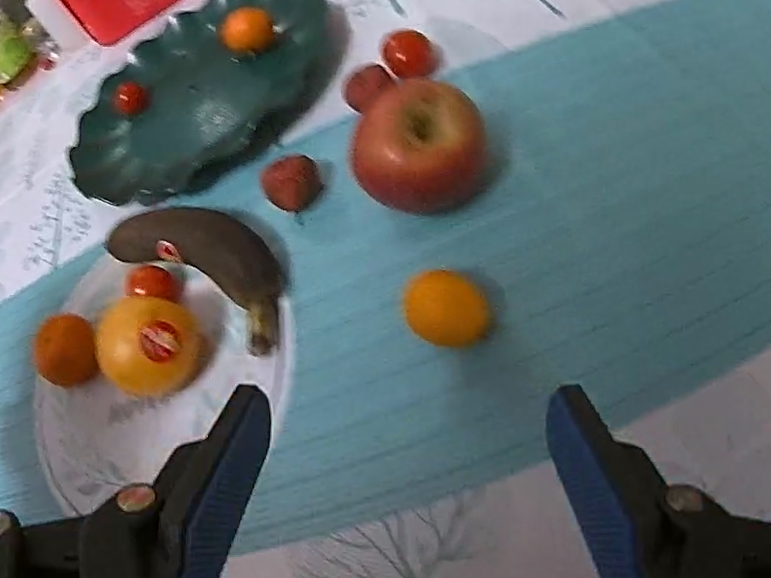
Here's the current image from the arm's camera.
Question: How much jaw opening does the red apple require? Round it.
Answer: approx. 0.06 metres

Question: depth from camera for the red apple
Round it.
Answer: approx. 0.22 metres

